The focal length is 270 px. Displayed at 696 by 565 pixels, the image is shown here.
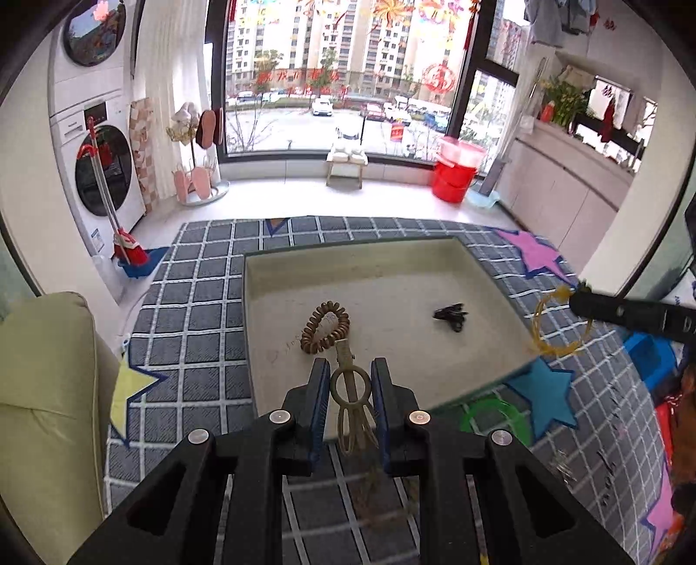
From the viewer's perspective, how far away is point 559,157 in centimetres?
118.8

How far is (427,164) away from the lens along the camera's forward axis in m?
1.85

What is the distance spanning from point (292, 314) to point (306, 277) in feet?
0.18

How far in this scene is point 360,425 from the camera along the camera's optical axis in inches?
4.47

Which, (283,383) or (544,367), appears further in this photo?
(544,367)

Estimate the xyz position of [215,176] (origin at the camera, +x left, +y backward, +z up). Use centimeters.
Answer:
(93.9, -155.8, 84.1)

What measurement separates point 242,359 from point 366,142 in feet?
6.41

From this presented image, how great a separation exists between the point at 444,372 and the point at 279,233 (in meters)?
0.28

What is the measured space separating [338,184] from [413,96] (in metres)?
0.89

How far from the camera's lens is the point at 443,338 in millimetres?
272

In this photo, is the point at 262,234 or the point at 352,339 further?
the point at 262,234

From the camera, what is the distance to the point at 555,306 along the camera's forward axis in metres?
0.34

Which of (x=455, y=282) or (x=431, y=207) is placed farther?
(x=431, y=207)

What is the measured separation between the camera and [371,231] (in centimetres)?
39.5

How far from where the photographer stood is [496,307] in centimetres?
30.4

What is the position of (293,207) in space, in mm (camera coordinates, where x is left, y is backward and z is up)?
(334, -1490, 527)

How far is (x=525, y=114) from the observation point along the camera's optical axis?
1346mm

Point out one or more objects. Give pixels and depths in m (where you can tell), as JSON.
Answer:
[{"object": "brown spiral hair tie", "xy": [325, 327]}, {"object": "cloth", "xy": [196, 313], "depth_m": 0.256}, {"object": "green ring", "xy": [496, 417]}, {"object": "pale green cushion", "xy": [44, 391]}, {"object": "cream tray", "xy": [279, 278], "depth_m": 0.300}, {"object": "brass-coloured ornament", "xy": [350, 393], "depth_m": 0.121}]
